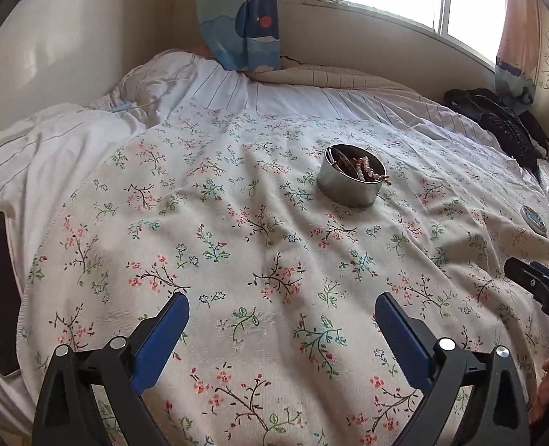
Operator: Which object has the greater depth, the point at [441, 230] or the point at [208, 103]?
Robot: point at [208, 103]
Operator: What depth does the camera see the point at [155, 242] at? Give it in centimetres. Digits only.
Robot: 20.6
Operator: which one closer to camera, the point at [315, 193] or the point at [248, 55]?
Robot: point at [315, 193]
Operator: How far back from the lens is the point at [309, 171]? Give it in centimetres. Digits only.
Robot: 36.0
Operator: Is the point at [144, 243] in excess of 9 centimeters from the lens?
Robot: yes
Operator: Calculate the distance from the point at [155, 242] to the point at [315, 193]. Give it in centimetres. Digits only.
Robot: 22.1
